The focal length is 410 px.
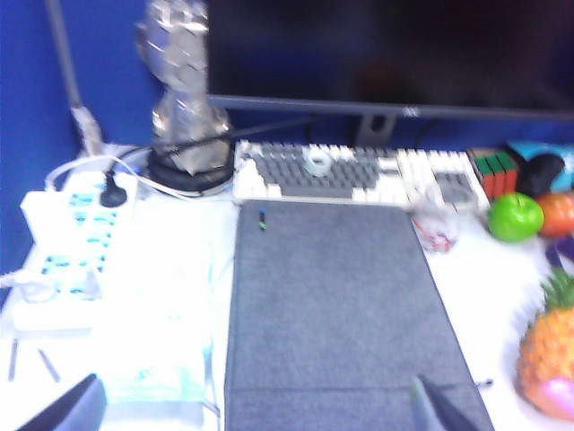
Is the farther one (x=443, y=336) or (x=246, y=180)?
(x=246, y=180)

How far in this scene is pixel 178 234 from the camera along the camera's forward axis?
2.002ft

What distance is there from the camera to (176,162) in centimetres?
66.6

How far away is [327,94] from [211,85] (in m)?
0.165

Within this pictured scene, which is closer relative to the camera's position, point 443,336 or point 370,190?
point 443,336

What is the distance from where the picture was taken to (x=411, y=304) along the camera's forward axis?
0.535 meters

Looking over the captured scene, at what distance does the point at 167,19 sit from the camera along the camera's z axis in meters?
0.543

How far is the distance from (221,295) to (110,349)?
0.159 metres

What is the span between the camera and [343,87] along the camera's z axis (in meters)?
0.584

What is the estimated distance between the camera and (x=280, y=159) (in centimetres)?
71.3

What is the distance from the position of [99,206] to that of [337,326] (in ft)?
1.231

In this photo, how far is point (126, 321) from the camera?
432mm

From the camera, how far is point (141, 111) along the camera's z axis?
73.1 centimetres

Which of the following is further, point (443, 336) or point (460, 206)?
point (460, 206)

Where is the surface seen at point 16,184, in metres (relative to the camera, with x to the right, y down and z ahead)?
(-0.348, -0.040, 0.511)

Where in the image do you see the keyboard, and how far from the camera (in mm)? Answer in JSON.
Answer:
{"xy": [359, 171], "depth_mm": 715}

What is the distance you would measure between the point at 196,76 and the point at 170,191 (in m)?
0.188

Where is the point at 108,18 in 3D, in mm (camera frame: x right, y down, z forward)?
(-284, -303, 626)
